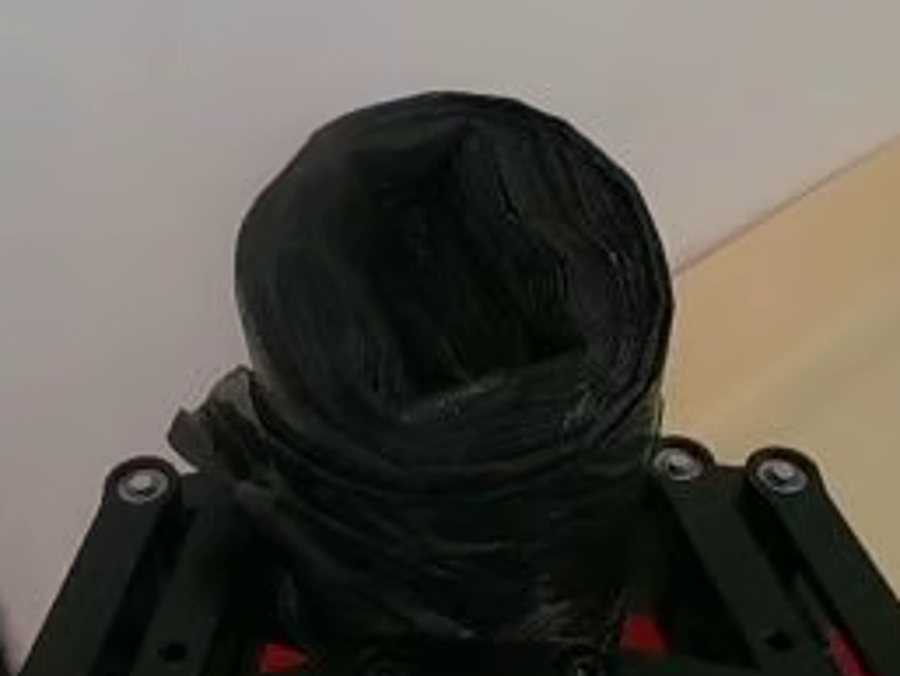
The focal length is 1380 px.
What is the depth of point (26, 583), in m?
0.39
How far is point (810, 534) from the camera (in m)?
0.15
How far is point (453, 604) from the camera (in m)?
0.14
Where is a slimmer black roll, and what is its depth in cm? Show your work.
Position in the image: (435, 432)
Edge pixels: (250, 350), (656, 404)
Size in the image = sqrt((656 - 250)^2 + (404 - 350)^2) = 410 px
True size: about 4.1 cm
Depth = focal length * true size / size in the image = 1380 * 4.1 / 410 = 13.8 cm
